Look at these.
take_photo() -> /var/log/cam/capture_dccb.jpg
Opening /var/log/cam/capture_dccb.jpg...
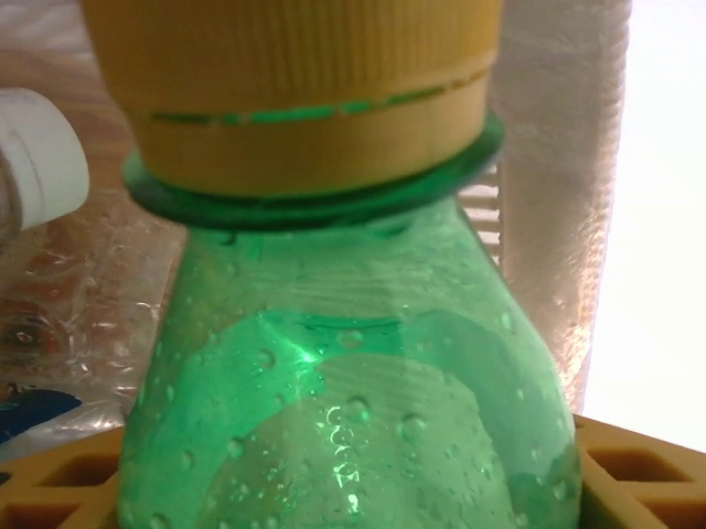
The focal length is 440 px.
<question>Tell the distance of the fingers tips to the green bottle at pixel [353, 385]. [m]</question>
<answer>Distance is 0.044 m.</answer>
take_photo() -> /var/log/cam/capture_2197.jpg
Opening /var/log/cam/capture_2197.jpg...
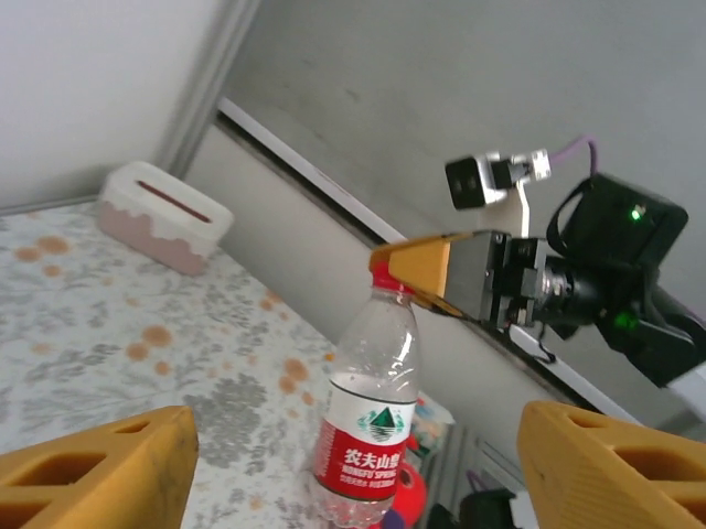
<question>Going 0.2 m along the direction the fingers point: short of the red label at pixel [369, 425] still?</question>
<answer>No.</answer>
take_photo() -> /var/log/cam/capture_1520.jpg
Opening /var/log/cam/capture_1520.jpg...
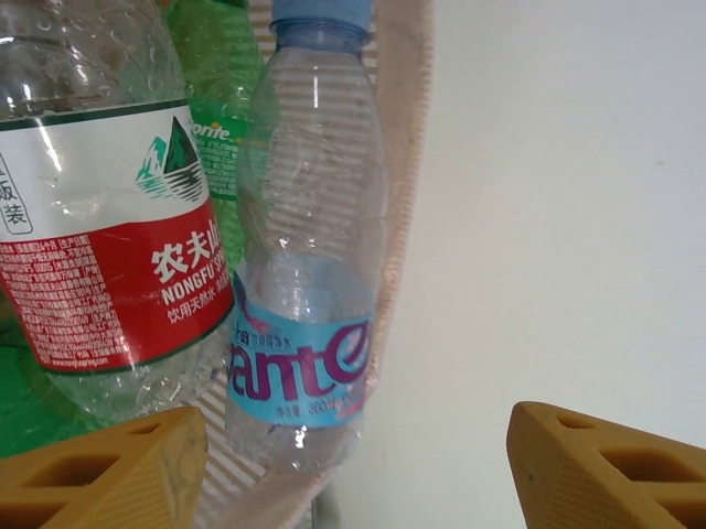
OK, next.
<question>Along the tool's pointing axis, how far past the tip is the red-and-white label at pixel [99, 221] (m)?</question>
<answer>About 0.025 m along the axis.</answer>
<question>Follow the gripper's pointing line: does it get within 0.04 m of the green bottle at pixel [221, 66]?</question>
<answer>No.</answer>
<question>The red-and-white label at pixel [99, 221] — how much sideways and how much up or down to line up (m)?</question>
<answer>Translate 0.060 m to the left and 0.038 m up.</answer>
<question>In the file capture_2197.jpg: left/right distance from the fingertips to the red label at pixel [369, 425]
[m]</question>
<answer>It comes to 0.010 m to the right.</answer>
